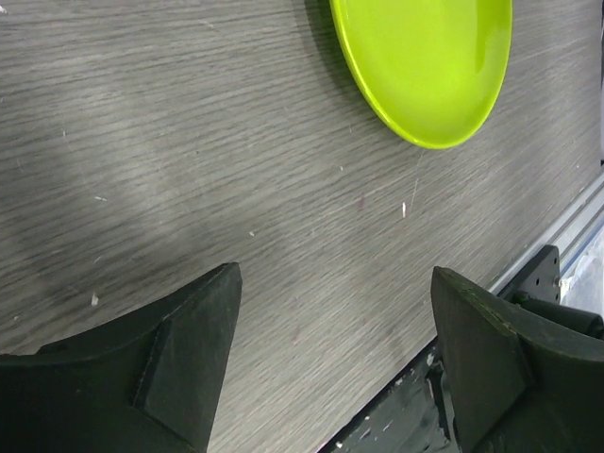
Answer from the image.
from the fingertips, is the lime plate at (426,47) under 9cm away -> nope
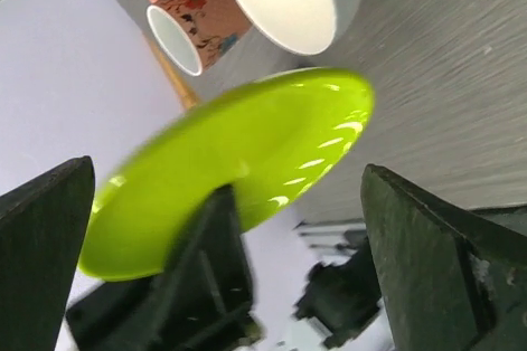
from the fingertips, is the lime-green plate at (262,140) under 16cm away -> yep
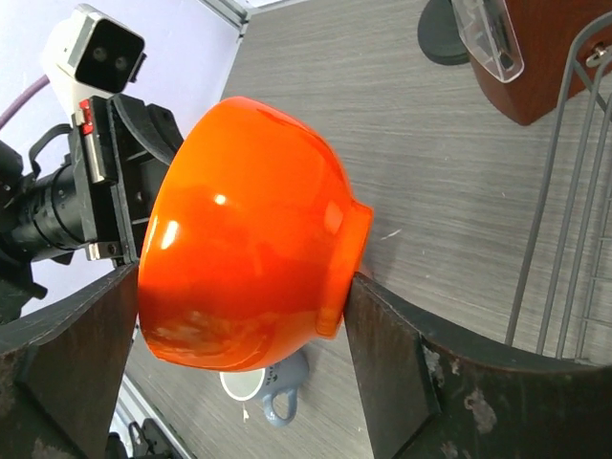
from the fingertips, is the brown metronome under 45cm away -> yep
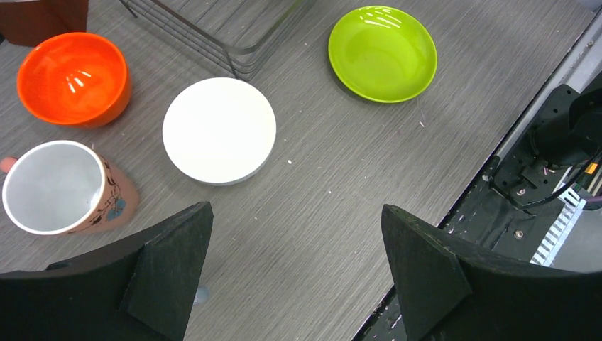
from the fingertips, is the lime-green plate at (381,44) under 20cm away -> nope
